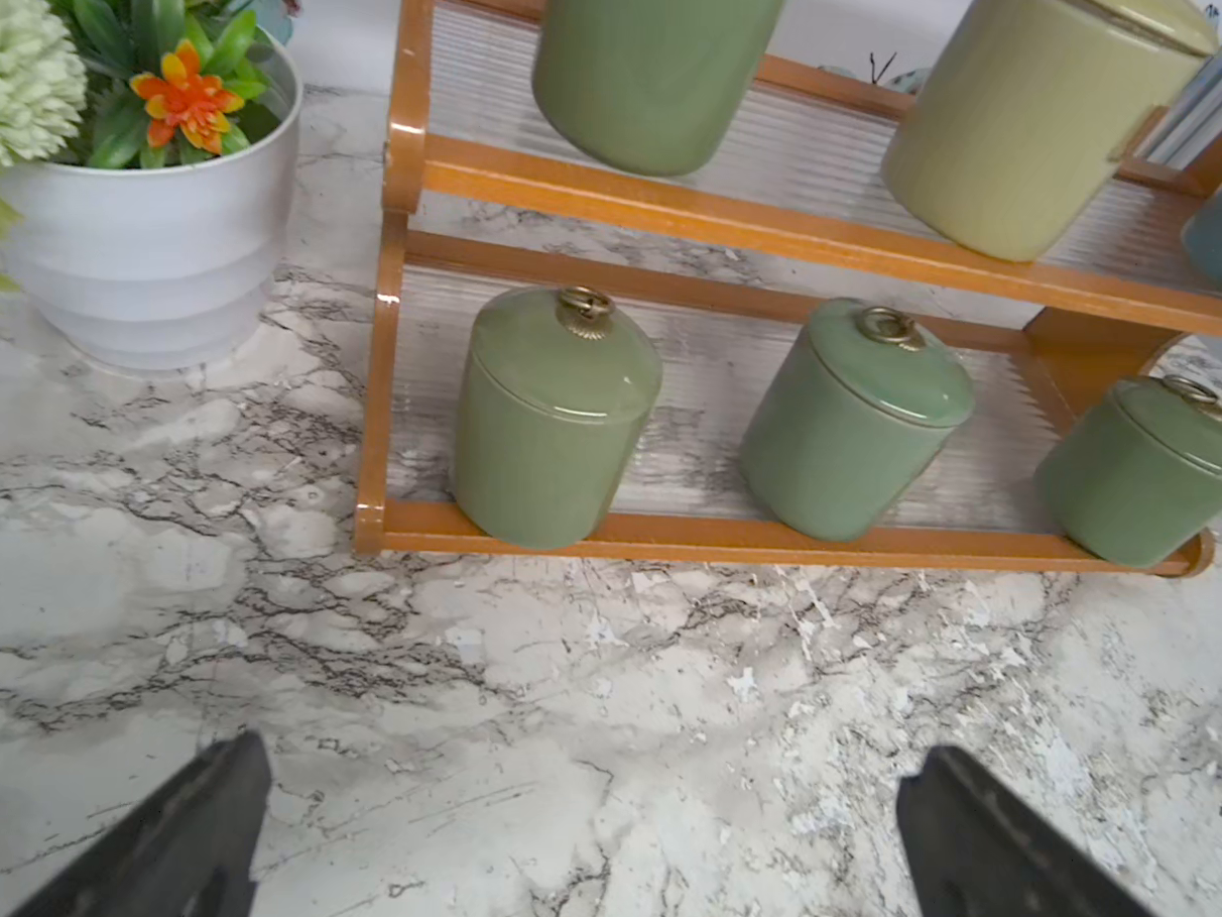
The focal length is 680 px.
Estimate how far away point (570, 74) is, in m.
0.21
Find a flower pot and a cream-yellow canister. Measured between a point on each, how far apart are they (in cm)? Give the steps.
Flower pot: at (141, 257), depth ~ 24.8 cm
Cream-yellow canister: at (1076, 47), depth ~ 22.5 cm
Offset in the image plane ~ 33.0 cm
Depth offset = 24.8 - 22.5 = 2.3 cm
Distance = sqrt(offset in the image plane**2 + depth offset**2) = sqrt(33.0**2 + 2.3**2) = 33.1 cm
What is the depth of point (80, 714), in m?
0.23
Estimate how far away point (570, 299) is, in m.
0.25
